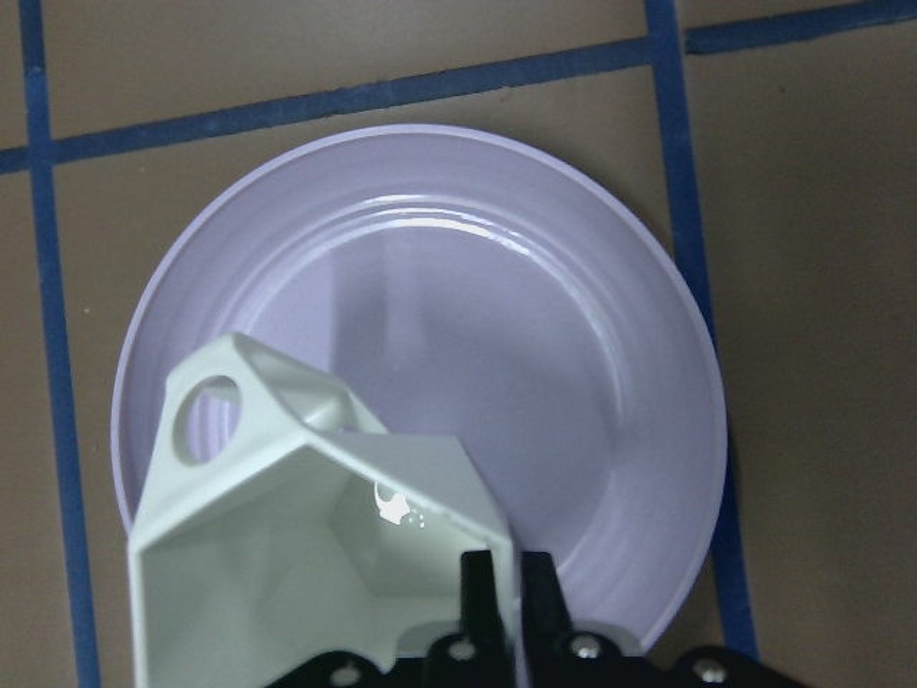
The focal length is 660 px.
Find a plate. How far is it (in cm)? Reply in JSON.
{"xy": [440, 265], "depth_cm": 22.8}
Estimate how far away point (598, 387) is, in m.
0.221
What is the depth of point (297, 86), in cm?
24.3
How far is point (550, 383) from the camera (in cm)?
22.4
